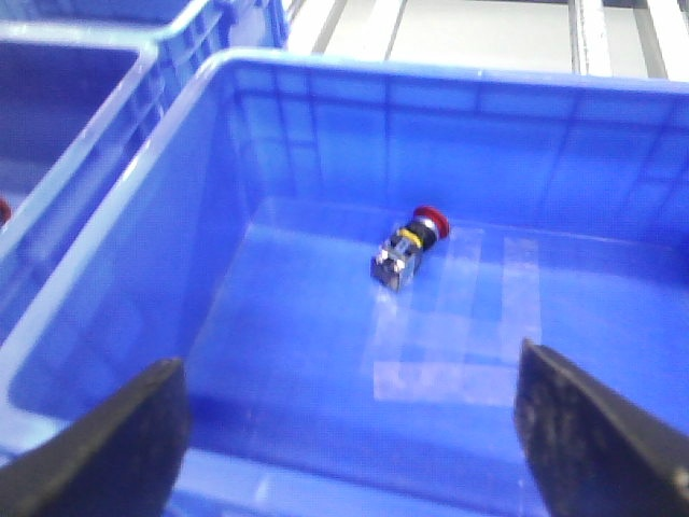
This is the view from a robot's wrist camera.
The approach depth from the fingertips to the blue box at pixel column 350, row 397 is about 24 centimeters.
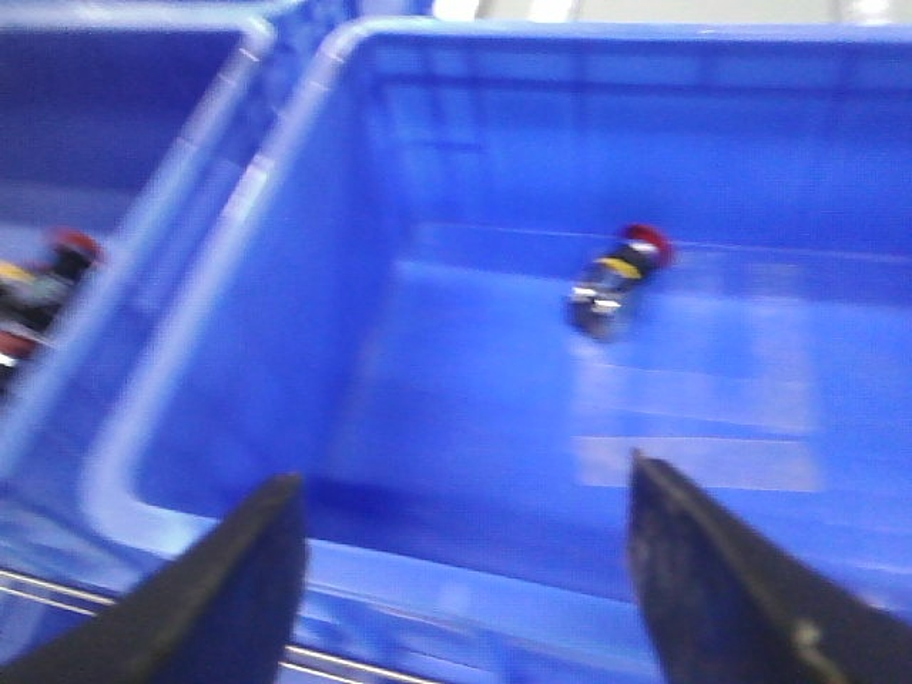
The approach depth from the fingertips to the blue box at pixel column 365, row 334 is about 34 centimeters.
